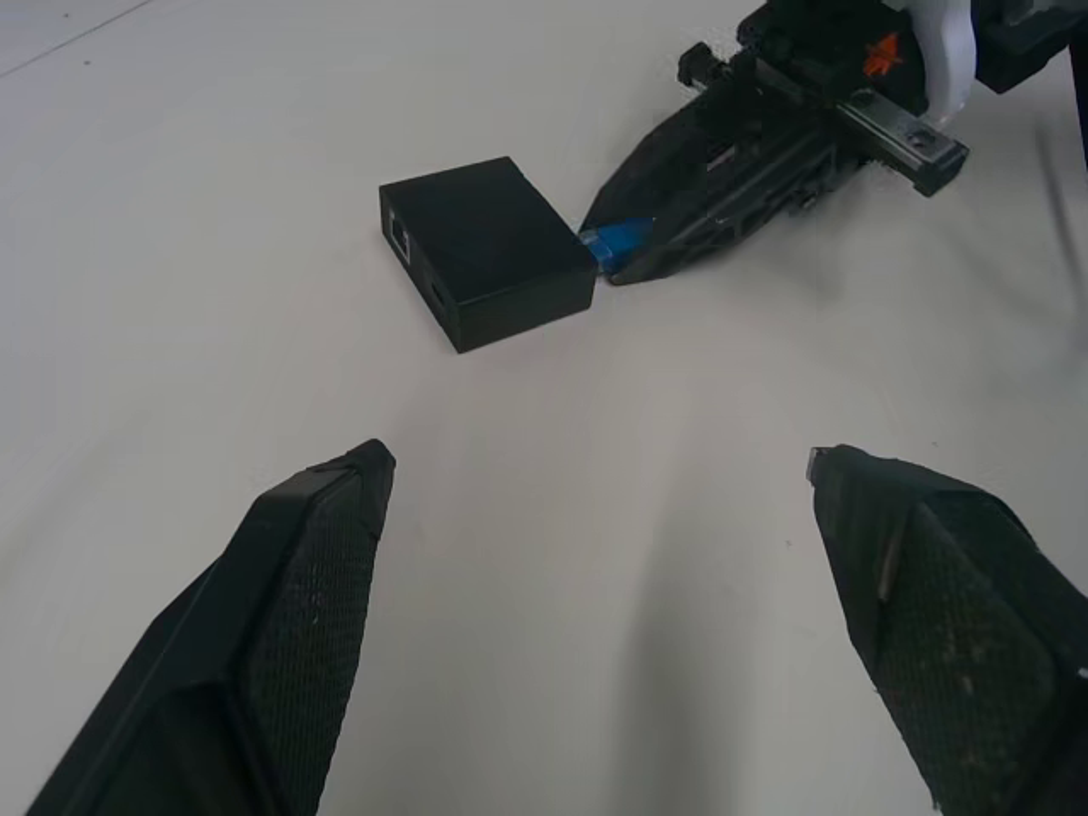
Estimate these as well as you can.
> How wide should I open the fingers to get around the box?
49 millimetres.
> Along the viewing direction, how far away is the box?
189 millimetres.
